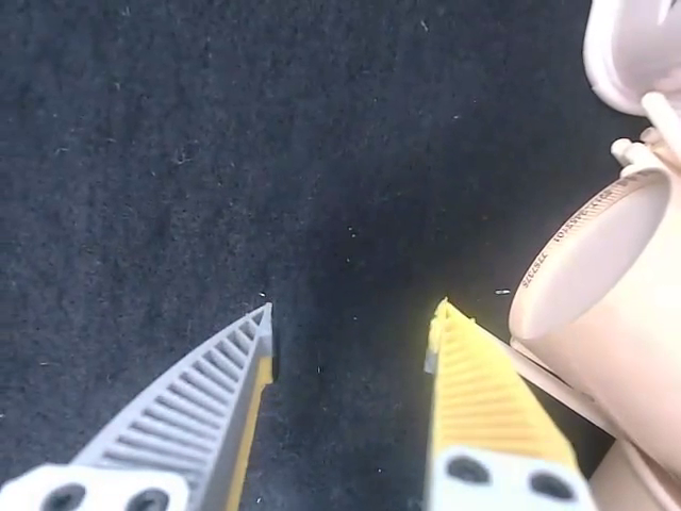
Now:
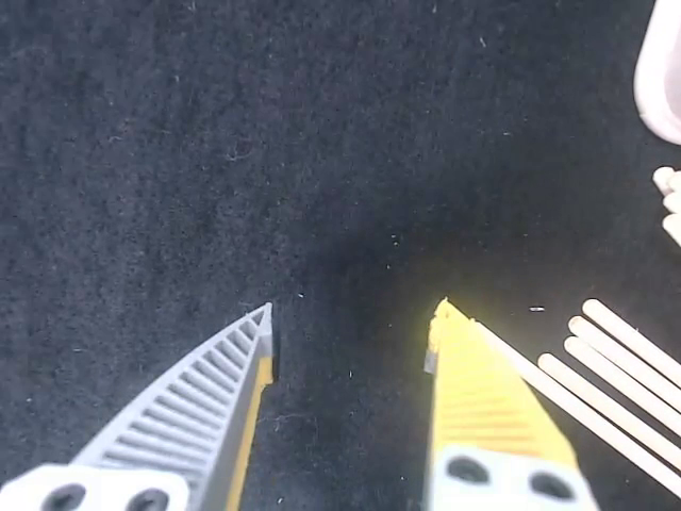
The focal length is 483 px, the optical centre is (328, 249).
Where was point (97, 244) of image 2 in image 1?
[54, 257]
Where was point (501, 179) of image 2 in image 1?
[455, 164]
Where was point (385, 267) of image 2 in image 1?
[345, 261]
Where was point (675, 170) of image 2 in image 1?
[632, 142]
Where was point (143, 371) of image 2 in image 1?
[110, 380]
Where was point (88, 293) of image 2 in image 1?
[50, 306]
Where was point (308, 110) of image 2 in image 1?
[253, 107]
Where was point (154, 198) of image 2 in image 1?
[106, 207]
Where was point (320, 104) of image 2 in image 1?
[265, 101]
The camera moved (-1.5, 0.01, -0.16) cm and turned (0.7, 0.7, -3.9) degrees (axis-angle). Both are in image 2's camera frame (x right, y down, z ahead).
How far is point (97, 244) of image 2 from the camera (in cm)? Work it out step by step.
In image 1: (54, 257)
Lens distortion: small
Without the rotation = (54, 257) rotated by (-0.7, -0.7, 3.9) degrees = (46, 244)
Disparity in x = 46 - 97 = -51 px
Pixels from centre = 46 - 328 = -282 px
Depth = (focal length · move right - pixels from centre · move ahead) / disparity = (483 · (-1.5) - (-282) · (-0.16)) / (-51) = (-724.5 - 45.12) / (-51) = -769.62 / (-51) = 15.1 cm
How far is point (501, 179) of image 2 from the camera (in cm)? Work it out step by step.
In image 1: (455, 164)
Lens distortion: small
Without the rotation = (455, 164) rotated by (-0.7, -0.7, 3.9) degrees = (454, 179)
Disparity in x = 454 - 501 = -47 px
Pixels from centre = 454 - 328 = 126 px
Depth = (focal length · move right - pixels from centre · move ahead) / disparity = (483 · (-1.5) - 126 · (-0.16)) / (-47) = (-724.5 - (-20.16)) / (-47) = -704.34 / (-47) = 15.0 cm
